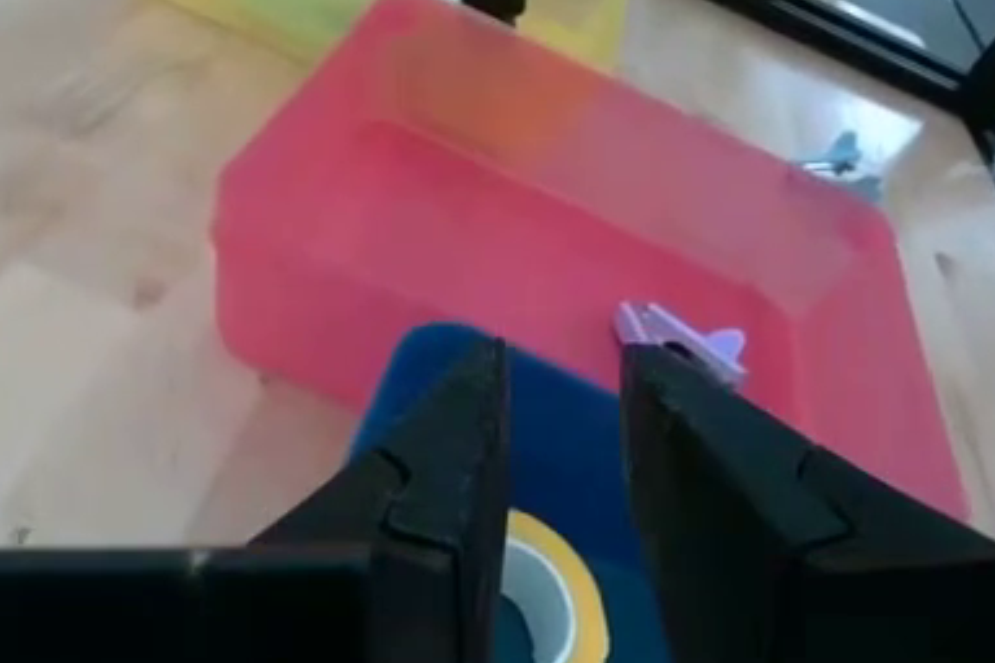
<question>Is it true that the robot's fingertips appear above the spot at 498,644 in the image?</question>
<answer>Yes.</answer>
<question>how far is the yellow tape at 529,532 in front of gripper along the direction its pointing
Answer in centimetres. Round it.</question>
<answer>~10 cm.</answer>
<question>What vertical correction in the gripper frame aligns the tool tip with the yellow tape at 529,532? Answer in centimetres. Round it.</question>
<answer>12 cm down.</answer>
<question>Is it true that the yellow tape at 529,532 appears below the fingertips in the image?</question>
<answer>Yes.</answer>
